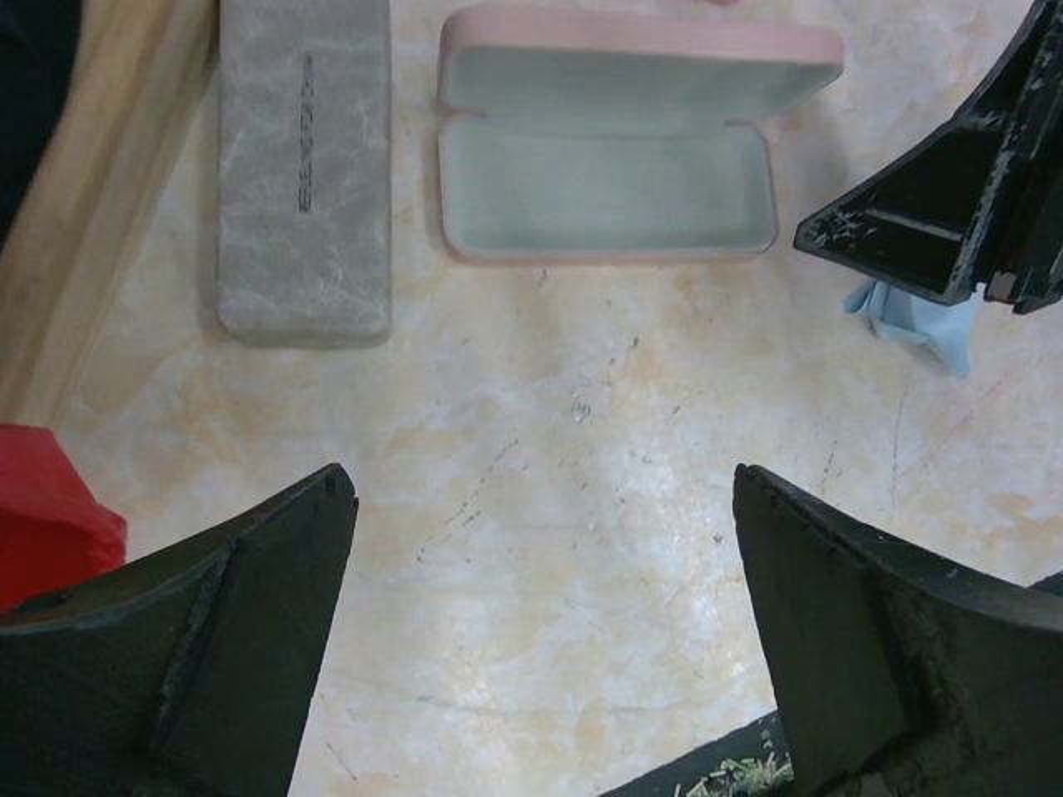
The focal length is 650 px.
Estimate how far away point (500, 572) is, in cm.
28.8
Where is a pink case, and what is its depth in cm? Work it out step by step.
Location: (600, 140)
Edge pixels: (440, 131), (765, 144)
Size in pixels = √((765 - 440)² + (144 - 131)²) = 325 px
Real size ≈ 16.7 cm
Depth = focal length · real size / size in pixels = 650 · 16.7 / 325 = 33.4 cm
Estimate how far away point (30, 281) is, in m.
0.22
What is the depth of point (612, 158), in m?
0.32
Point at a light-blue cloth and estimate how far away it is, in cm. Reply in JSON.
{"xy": [902, 316], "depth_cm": 32.5}
